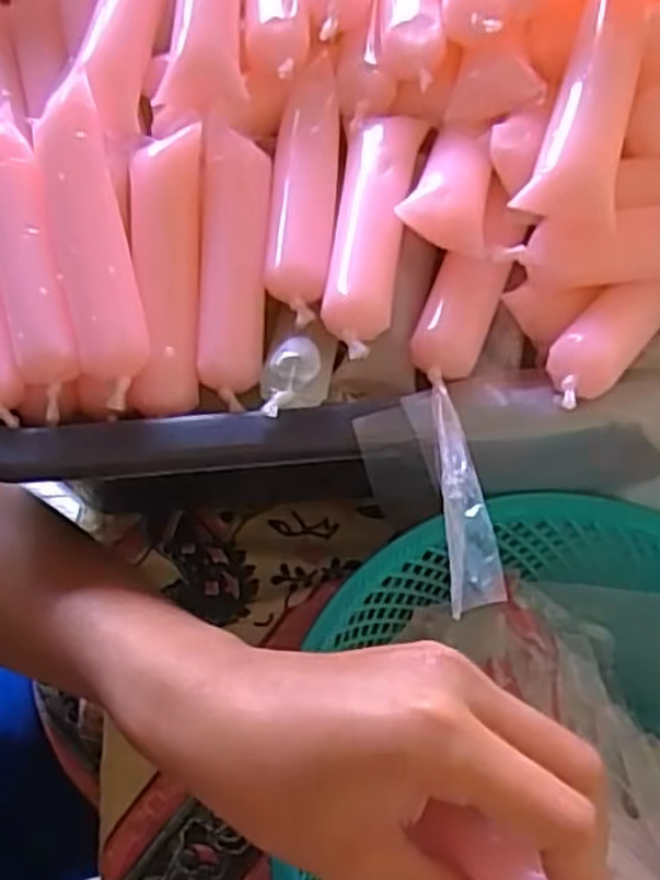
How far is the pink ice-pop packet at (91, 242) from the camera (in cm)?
31.6
